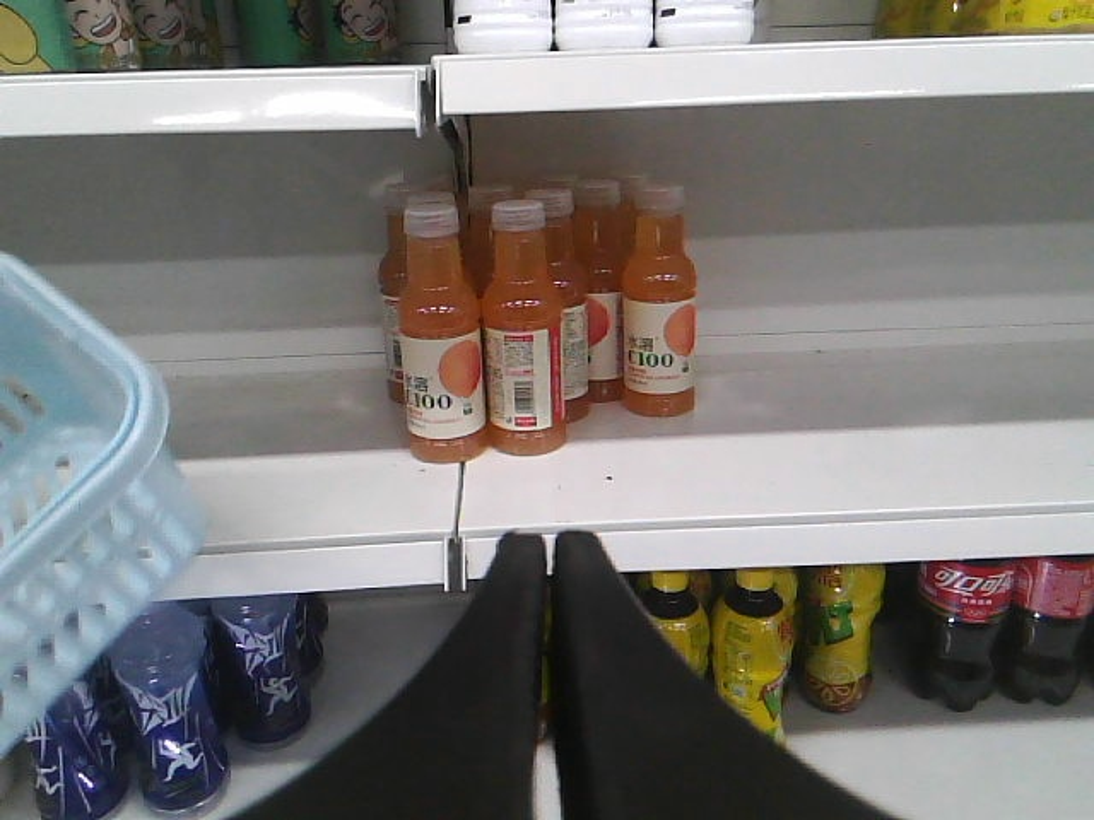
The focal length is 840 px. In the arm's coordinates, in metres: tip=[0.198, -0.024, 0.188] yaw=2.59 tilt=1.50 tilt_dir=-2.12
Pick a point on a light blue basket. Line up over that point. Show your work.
Light blue basket: at (99, 516)
Going straight down, the gripper lands: below the image
Gap right in the image ≈ -0.170 m
Gap up in the image ≈ 0.189 m
Image right, in the arm's axes = (cos(yaw), sin(yaw)) = (cos(2.59), sin(2.59)) = (-0.852, 0.524)
Image up, in the arm's axes = (-sin(yaw), cos(yaw)) = (-0.524, -0.852)
Move = gap right · image right + gap up · image up = -0.170 · (-0.852, 0.524) + 0.189 · (-0.524, -0.852) = (0.046, -0.250) m
Target = tip + move = (0.198, -0.024) + (0.046, -0.250) = (0.244, -0.274) m
Length of the move = √(0.046² + (-0.250)²) = 0.254 m
Lined up before the move (within 0.02 m)? 0.254 ≥ 0.02, so no
